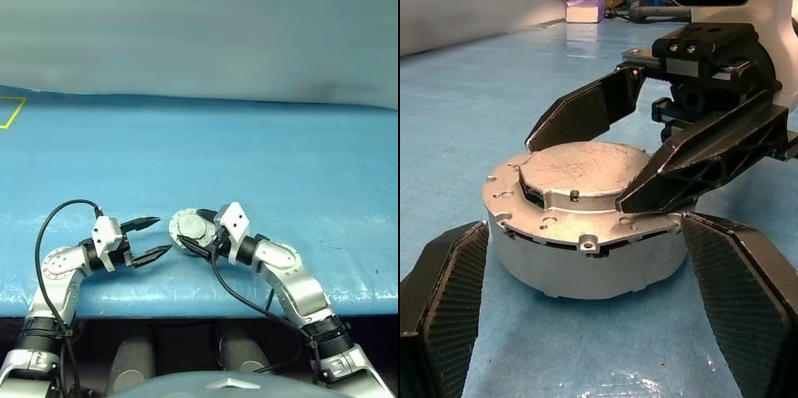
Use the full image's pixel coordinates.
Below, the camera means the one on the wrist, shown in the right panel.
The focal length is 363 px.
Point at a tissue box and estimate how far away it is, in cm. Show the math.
Position in the image: (585, 8)
Edges: (567, 2), (603, 2)
Apparent size = 603 - 567 = 36 px
Physical size ≈ 10.3 cm
Depth = focal length × physical size / apparent size = 363 × 10.3 / 36 = 103.9 cm
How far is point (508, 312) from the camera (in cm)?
14.8
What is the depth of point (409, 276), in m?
0.07
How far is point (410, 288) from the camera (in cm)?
7.1
